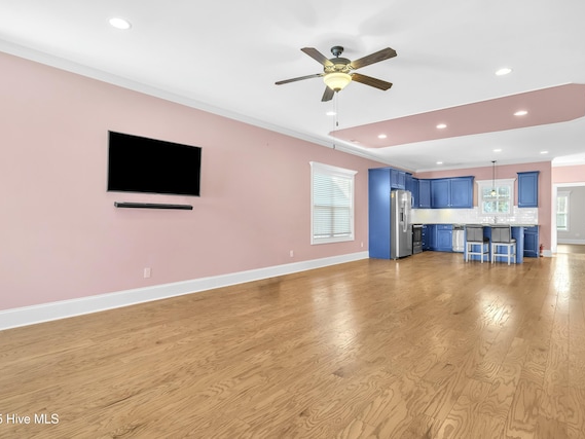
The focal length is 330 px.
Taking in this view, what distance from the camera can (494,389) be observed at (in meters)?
2.04

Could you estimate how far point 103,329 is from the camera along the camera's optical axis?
3.19 meters

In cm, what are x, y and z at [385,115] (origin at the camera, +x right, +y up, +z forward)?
(150, 168, 529)

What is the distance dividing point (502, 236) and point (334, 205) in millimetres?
4104

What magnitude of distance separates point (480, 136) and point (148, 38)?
623 centimetres

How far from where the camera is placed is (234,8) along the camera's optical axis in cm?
265

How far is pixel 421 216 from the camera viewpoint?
10839mm

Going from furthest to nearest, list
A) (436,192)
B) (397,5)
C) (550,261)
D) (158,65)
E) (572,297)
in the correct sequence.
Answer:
(436,192), (550,261), (572,297), (158,65), (397,5)

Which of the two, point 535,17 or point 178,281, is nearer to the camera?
point 535,17

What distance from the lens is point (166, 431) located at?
166cm

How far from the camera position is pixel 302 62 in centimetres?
353

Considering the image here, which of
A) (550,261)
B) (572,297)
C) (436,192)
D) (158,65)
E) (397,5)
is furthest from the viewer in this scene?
(436,192)

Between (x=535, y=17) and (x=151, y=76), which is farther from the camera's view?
(x=151, y=76)

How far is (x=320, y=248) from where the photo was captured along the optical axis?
697 centimetres

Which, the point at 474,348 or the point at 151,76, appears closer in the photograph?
the point at 474,348

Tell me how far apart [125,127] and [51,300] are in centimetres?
211

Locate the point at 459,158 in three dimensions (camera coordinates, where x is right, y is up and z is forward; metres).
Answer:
(4.63, 1.68, 9.06)

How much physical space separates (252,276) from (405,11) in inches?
166

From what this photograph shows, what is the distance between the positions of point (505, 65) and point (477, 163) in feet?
23.2

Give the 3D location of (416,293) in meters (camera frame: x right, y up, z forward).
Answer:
(1.77, -1.05, 4.62)

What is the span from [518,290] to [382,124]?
3413 millimetres

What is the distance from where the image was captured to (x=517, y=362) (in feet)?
7.92

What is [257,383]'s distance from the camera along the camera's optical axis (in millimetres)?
2134
